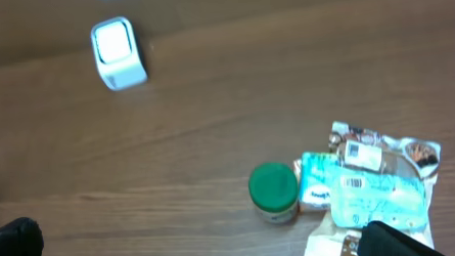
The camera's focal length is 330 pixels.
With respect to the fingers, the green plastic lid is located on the right.
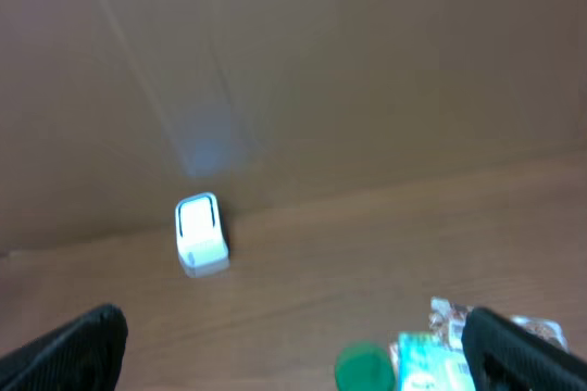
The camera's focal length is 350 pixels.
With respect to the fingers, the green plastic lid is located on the right.
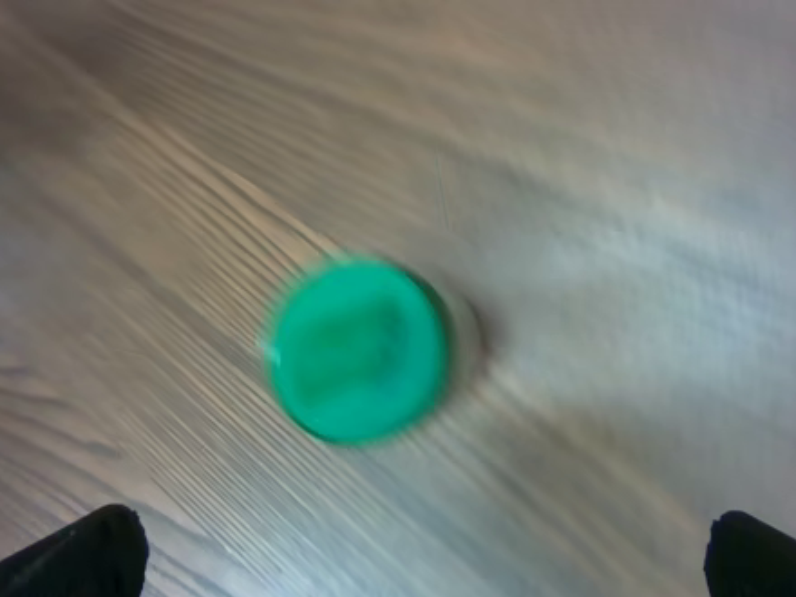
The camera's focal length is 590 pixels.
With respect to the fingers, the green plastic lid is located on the left.
